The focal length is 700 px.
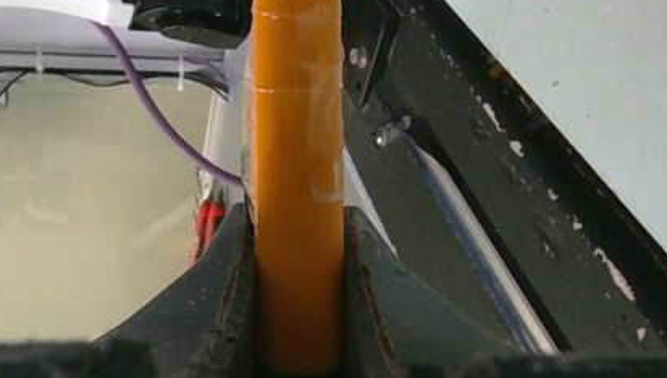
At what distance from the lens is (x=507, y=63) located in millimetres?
313

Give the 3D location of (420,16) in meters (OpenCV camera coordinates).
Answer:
(0.049, -0.097, 0.387)

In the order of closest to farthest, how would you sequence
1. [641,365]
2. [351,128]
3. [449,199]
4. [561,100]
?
[641,365] → [561,100] → [449,199] → [351,128]

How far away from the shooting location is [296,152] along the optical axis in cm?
10.4

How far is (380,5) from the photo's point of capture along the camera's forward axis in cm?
41.8

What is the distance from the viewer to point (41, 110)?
954 millimetres

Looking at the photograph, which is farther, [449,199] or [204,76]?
[204,76]

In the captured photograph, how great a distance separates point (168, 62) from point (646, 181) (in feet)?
2.240

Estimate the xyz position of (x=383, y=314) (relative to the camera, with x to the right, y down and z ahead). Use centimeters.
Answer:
(0.6, 1.5, 8.8)

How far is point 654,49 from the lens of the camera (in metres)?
0.238

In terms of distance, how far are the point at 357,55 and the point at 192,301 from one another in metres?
0.361

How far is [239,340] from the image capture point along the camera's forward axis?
0.082 m

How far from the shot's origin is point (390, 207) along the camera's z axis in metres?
0.420

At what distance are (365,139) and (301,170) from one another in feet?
1.139

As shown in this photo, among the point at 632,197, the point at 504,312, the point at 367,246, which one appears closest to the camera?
the point at 367,246

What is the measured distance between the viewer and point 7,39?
0.758 m

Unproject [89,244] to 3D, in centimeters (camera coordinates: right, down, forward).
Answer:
(-42.7, 9.6, 120.7)

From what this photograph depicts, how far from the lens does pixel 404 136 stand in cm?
39.7

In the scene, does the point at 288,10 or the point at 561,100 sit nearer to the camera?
the point at 288,10

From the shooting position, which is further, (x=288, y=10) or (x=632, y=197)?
(x=632, y=197)

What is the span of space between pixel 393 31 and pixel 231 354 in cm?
35.8

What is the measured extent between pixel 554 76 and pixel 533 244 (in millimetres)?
71

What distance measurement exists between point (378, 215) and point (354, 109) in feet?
0.247
